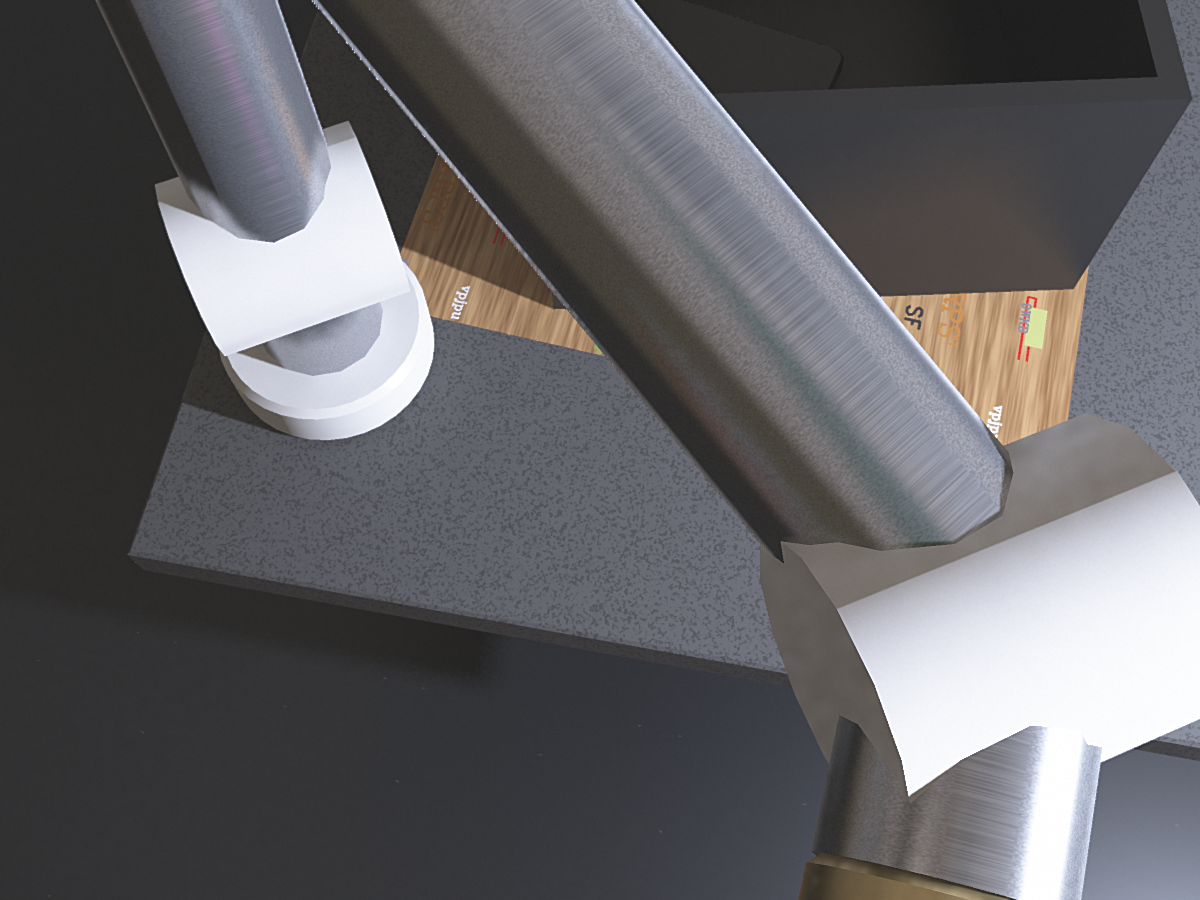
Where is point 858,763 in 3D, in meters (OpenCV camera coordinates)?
(0.065, 0.079, 0.329)

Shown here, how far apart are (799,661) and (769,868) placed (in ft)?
2.962

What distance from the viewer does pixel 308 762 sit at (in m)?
1.251

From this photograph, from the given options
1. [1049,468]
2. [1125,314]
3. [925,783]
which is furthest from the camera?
[1125,314]

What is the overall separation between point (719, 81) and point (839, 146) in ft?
0.667

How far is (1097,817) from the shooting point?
4.007 ft

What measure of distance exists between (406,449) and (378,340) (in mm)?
62

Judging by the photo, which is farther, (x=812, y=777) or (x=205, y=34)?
(x=812, y=777)

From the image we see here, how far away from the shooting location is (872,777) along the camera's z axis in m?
0.324

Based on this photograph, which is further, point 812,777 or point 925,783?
point 812,777

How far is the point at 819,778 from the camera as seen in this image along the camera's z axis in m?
1.239

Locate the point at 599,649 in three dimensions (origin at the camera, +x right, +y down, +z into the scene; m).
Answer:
(0.000, 0.106, 0.694)

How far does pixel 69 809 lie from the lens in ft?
4.056

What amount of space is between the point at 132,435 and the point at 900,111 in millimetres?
1025

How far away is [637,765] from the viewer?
1.246 meters

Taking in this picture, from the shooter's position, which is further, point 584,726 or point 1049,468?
point 584,726

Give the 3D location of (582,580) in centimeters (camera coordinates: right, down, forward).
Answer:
(-0.9, 6.9, 68.7)

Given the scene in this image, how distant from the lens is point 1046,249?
71.2cm

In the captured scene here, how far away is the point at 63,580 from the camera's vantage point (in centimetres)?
132.7

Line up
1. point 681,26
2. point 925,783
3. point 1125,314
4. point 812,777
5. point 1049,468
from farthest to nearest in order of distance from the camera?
point 812,777 > point 681,26 > point 1125,314 > point 1049,468 > point 925,783

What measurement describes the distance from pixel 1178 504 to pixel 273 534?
49.4 cm

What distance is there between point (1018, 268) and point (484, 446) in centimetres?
31.3

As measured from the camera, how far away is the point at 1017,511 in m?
0.327
